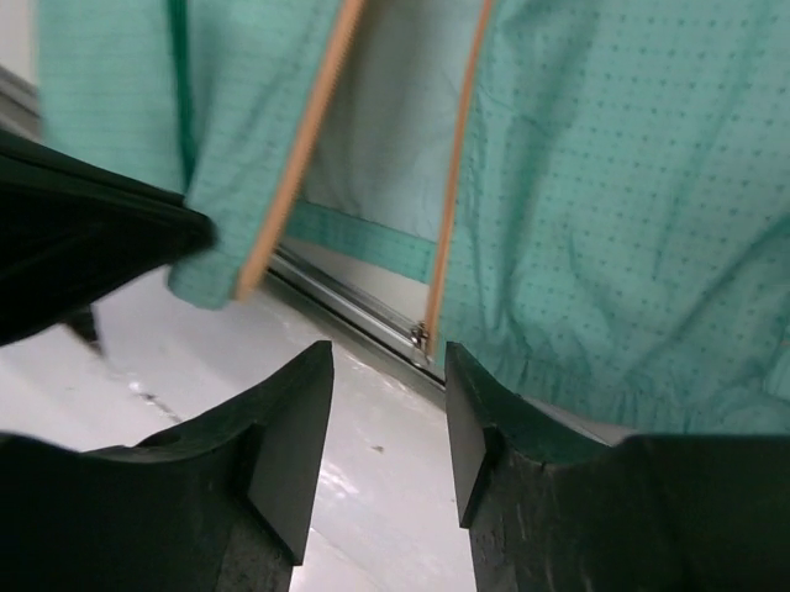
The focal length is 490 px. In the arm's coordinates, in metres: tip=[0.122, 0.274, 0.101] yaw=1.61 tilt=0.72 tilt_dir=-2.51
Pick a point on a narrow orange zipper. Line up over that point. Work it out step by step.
Narrow orange zipper: pixel (341, 37)
Spot straight below the gripper: (475, 288)
Offset right in the picture ≈ -0.035 m
Offset up in the picture ≈ 0.097 m
Picture right, in the arm's axes = (cos(yaw), sin(yaw)) = (cos(1.61), sin(1.61)) = (-0.039, 0.999)
Picture up, in the arm's axes = (-sin(yaw), cos(yaw)) = (-0.999, -0.039)
Move = offset right × picture right + offset up × picture up = -0.035 × (-0.039, 0.999) + 0.097 × (-0.999, -0.039) = (-0.096, -0.039) m
Target = tip + move = (0.122, 0.274) + (-0.096, -0.039) = (0.026, 0.235) m
Length of the move = √((-0.096)² + (-0.039)²) = 0.104 m
Lined up before the move (within 0.02 m)? 0.104 ≥ 0.02, so no
